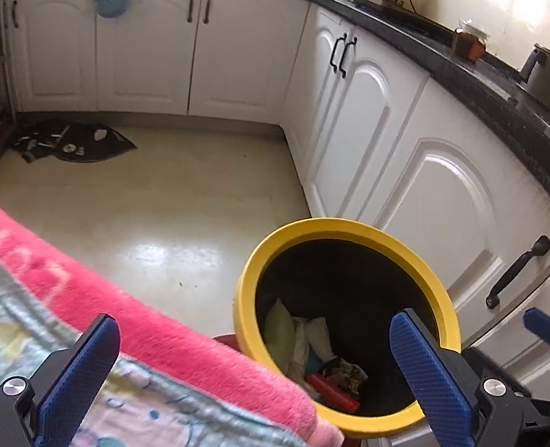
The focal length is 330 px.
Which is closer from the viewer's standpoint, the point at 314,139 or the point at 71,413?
the point at 71,413

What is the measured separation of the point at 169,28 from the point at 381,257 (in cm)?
115.5

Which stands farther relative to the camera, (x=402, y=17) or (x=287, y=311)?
(x=402, y=17)

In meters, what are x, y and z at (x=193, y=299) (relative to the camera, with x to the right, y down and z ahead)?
(-0.223, 0.208, 0.880)

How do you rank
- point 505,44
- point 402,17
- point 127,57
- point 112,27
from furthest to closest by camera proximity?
point 127,57
point 112,27
point 505,44
point 402,17

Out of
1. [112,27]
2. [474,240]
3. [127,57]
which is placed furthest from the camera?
[127,57]

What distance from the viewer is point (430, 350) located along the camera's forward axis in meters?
0.09

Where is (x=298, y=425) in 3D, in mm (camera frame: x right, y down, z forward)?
(19, 142, 204)

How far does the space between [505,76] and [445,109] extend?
616 mm

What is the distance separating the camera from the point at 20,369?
0.545ft

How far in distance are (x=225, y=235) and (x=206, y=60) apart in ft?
2.35

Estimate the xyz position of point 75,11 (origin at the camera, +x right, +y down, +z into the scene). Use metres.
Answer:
(-0.749, -0.832, 0.920)

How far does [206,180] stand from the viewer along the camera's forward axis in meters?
1.25

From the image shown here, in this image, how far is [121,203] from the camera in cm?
106.5

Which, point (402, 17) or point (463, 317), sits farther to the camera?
point (402, 17)

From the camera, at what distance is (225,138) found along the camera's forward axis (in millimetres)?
1482

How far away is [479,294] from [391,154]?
34.7 cm

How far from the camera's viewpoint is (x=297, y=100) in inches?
49.38

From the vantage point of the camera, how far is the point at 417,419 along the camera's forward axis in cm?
25.8

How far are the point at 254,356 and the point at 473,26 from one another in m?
0.80

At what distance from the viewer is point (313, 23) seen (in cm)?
107.6

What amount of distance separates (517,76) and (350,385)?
3.374 ft

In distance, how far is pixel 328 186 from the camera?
3.144ft
